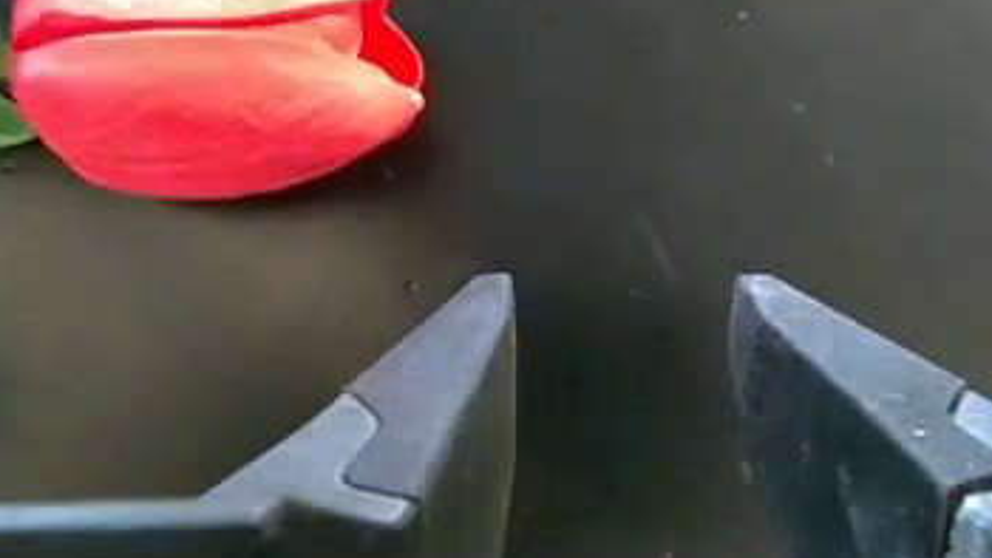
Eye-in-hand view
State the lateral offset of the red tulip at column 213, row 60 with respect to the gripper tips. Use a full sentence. The lateral offset of the red tulip at column 213, row 60 from the gripper fingertips is 4.7 cm to the left.
